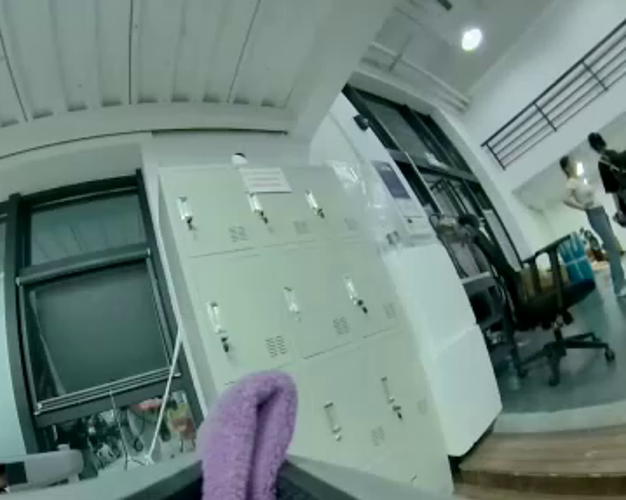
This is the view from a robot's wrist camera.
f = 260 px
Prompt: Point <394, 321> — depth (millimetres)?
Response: Around 1206mm.

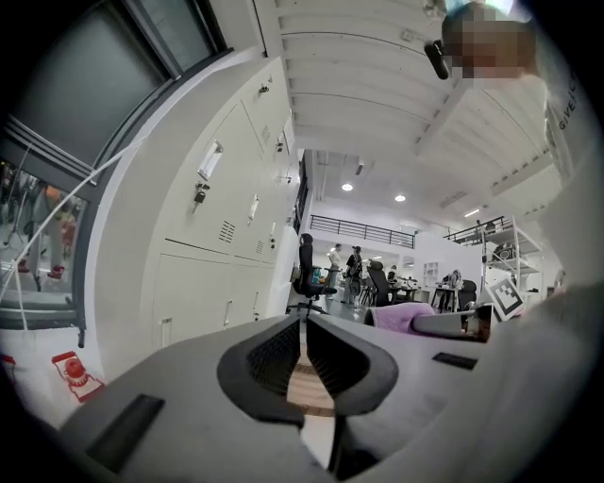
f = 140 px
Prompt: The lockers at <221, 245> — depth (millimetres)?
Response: Around 429mm.

